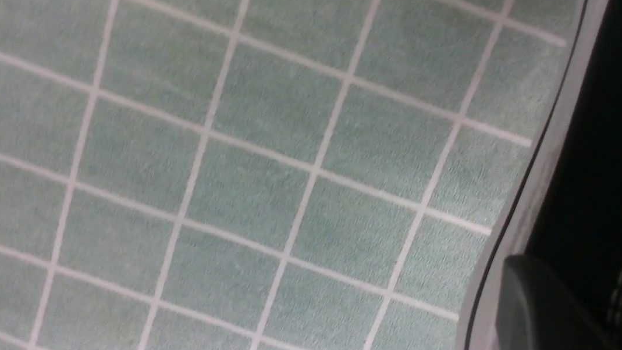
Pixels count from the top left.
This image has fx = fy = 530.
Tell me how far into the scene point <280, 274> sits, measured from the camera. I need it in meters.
Looks like 0.213 m.
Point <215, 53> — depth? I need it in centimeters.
Point <215, 53> sits about 19.6 cm away.
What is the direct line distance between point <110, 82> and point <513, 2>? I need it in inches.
Just about 5.9 in.
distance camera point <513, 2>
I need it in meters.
About 0.182 m.
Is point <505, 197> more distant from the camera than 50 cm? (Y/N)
N
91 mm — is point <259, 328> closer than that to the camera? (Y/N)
N
